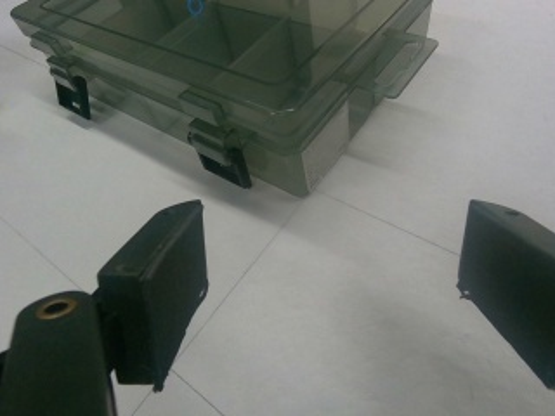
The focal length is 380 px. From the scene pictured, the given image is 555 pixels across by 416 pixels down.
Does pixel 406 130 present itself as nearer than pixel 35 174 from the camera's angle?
Yes

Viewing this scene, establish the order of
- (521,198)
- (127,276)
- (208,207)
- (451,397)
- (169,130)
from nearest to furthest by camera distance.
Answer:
(127,276) < (451,397) < (521,198) < (208,207) < (169,130)

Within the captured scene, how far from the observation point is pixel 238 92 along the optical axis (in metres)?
0.14

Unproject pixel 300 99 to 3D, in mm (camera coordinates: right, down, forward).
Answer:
(8, -37, 129)

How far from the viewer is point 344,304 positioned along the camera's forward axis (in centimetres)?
14.0

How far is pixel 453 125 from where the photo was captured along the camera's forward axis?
0.580 ft

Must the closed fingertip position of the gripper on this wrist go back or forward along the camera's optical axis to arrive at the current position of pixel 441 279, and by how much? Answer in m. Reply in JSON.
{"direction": "forward", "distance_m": 0.025}

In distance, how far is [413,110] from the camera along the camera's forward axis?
18.8 cm

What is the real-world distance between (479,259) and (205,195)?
128mm

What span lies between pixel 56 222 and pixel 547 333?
0.666 ft

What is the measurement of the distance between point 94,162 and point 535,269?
0.21 m

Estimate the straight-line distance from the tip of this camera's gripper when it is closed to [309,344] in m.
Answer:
0.05

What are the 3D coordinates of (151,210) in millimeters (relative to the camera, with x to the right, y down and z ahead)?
(-60, 1, 184)

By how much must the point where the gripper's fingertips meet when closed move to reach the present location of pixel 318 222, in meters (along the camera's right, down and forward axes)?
(0.003, 0.000, 0.050)

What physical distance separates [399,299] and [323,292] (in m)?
0.03

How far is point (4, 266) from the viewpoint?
182mm

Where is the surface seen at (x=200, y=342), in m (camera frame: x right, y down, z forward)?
(-0.029, 0.050, 0.143)

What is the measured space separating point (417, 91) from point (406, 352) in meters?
0.13

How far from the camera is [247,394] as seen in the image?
0.13 metres

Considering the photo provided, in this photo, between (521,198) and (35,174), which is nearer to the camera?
(521,198)

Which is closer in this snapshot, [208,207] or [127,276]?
[127,276]

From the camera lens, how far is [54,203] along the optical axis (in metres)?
0.20

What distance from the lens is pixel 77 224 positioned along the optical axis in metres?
0.19

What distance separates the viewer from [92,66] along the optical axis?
0.20 metres

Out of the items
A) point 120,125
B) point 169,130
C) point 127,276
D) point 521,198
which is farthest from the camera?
point 120,125

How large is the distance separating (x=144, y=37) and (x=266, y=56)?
0.10 metres

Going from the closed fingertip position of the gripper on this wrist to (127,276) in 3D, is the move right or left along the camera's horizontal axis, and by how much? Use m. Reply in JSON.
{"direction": "left", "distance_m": 0.041}
